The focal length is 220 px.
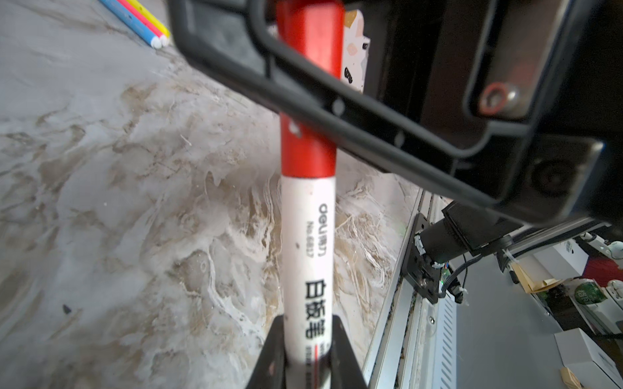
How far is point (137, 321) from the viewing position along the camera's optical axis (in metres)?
0.154

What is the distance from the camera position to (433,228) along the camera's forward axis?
15.58 inches

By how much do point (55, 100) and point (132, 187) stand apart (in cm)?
10.8

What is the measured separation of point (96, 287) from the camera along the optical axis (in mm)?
153

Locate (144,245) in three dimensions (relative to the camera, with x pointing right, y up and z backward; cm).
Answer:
(-13.8, -3.9, -18.3)

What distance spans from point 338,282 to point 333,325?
8.31 inches

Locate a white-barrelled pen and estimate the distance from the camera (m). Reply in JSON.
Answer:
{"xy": [307, 235], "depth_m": 0.058}

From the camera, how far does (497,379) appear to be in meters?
0.339

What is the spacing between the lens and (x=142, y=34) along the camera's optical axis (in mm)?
325

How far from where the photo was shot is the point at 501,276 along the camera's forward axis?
22.84 inches

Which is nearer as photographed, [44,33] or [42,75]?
[42,75]

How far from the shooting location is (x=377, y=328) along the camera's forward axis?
0.267 m

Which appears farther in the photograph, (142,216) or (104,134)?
(104,134)

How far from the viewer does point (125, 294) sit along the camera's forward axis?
159 millimetres

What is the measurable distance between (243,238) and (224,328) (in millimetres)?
81

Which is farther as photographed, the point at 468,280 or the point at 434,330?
the point at 468,280

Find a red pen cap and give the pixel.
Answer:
[307, 138]

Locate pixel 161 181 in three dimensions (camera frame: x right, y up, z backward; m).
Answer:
(-0.149, 0.012, -0.223)

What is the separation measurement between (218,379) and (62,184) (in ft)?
0.613
